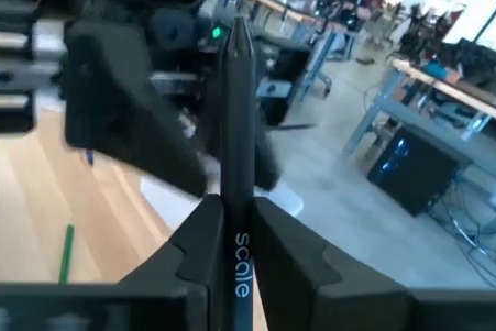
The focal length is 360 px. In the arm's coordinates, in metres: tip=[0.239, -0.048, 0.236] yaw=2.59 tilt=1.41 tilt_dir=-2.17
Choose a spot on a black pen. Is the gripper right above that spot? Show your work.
Black pen: at (234, 129)
Spot straight below the gripper: (232, 220)
Offset right in the image ≈ -0.008 m
Offset up in the image ≈ 0.007 m
Image right, in the arm's axes = (cos(yaw), sin(yaw)) = (cos(2.59), sin(2.59)) = (-0.852, 0.524)
Image up, in the arm's axes = (-sin(yaw), cos(yaw)) = (-0.524, -0.852)
Move = offset right × image right + offset up × image up = -0.008 × (-0.852, 0.524) + 0.007 × (-0.524, -0.852) = (0.003, -0.010) m
New position = tip + move = (0.239, -0.048) + (0.003, -0.010) = (0.242, -0.058) m
Length of the move = √(0.003² + (-0.010)²) = 0.010 m
Lined up (within 0.02 m)? 0.010 < 0.02, so yes
